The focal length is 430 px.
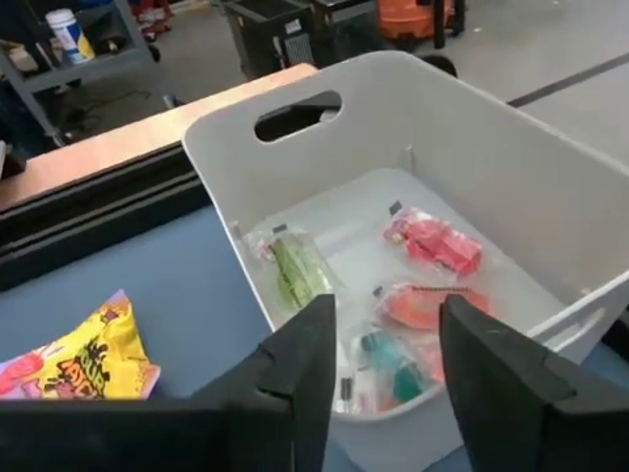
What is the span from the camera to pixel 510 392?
66mm

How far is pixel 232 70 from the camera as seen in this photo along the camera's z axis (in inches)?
106.15

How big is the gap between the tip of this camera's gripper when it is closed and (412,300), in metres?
0.10

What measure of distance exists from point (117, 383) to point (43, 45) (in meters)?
2.38

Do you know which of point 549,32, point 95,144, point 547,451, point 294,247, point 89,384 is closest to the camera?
point 547,451

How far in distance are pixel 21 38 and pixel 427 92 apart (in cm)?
243.0

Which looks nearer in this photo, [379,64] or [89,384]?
[89,384]

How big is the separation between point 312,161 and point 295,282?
8.3cm

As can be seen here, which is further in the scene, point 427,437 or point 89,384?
point 89,384

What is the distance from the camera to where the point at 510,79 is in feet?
6.66

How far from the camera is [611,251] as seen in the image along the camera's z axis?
156mm

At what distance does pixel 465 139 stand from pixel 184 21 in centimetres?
407.9

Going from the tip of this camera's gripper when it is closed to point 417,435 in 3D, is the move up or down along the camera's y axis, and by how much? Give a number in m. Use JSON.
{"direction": "down", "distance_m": 0.039}

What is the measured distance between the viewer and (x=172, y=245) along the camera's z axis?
0.29 metres

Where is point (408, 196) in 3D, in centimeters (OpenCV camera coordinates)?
(6.0, -2.5, 26.8)

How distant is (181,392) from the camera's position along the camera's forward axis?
0.21m

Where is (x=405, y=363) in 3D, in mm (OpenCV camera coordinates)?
(39, 54, 178)

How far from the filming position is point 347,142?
270 millimetres

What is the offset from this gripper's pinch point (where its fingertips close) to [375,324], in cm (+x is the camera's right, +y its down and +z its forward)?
(1.0, 2.3, 9.6)

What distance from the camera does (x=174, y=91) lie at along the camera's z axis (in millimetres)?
2622

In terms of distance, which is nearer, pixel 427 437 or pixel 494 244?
pixel 427 437

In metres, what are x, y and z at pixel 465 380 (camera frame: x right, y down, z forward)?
(0.031, 0.029, 0.083)

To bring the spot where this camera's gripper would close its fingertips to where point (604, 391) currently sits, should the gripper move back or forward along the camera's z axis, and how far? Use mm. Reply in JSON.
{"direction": "back", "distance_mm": 50}

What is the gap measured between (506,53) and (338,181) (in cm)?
240.1

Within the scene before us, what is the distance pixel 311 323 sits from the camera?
0.08 meters

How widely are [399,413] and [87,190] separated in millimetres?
302

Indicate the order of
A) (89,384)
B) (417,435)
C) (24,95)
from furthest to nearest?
1. (24,95)
2. (89,384)
3. (417,435)
